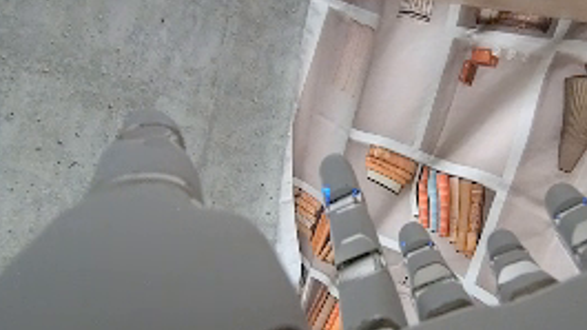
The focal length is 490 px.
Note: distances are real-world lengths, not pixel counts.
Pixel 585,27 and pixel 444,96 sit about 24 centimetres from each other.
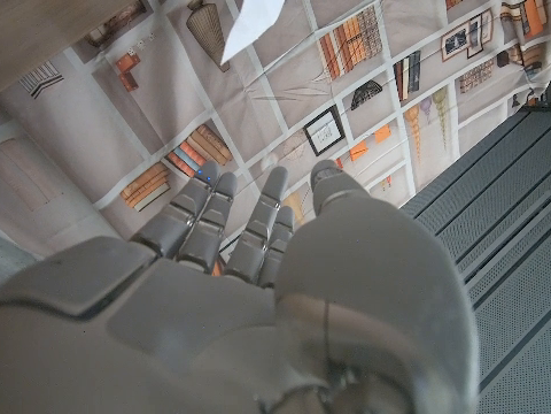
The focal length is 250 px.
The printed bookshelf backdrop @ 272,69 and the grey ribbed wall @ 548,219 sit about 166 centimetres from each other.
